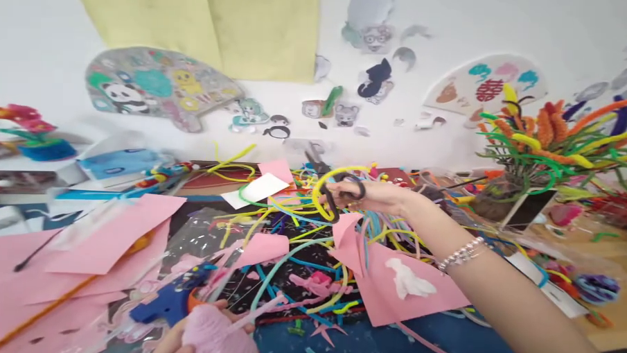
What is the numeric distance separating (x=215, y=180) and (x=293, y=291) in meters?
0.42

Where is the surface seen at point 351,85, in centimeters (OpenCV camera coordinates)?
(9.2, -28.8, 53.1)

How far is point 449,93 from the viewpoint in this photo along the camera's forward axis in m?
0.54

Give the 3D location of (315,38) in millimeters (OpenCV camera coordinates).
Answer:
(6, -369, 461)

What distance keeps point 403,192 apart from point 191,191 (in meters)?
0.51

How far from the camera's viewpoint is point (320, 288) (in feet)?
1.01

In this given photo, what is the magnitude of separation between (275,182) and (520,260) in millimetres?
555

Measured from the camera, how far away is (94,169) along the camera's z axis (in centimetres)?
53.0

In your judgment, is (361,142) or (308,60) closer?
(308,60)

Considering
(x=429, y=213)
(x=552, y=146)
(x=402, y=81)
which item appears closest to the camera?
(x=429, y=213)

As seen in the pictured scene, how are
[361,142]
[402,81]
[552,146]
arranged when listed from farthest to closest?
[361,142], [402,81], [552,146]

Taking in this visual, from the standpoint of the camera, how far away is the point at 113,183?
1.775ft

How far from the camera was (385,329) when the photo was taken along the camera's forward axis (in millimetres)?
279

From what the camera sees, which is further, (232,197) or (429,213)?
(232,197)

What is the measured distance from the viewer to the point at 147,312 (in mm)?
284

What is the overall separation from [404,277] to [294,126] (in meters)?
0.52

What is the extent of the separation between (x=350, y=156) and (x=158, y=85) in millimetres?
508

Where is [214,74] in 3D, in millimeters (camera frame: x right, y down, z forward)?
(-212, -292, 511)

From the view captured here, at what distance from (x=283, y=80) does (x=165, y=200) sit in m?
0.43

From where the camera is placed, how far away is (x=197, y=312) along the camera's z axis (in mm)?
181

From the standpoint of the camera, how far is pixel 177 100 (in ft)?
1.82

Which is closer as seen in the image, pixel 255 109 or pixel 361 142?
pixel 255 109

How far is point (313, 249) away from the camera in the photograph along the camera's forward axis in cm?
40.1
